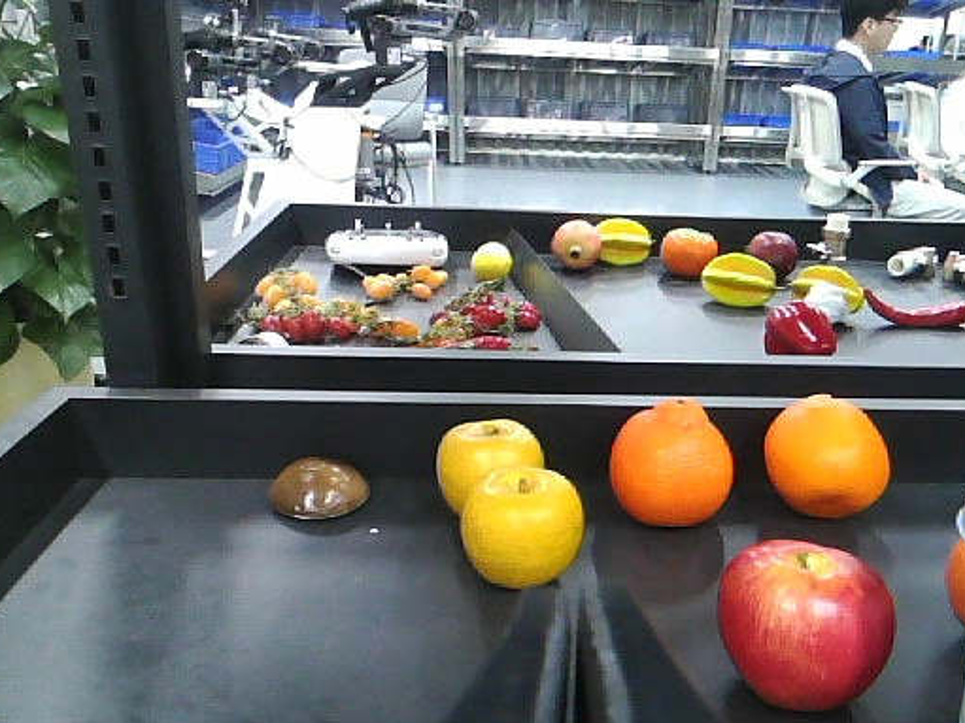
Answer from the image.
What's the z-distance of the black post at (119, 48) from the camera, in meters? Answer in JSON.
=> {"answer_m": 0.683}
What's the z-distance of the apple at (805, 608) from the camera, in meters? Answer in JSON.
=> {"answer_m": 0.499}
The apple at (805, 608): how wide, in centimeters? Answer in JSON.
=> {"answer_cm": 9.3}
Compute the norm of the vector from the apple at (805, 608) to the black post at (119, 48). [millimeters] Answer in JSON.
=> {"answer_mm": 617}
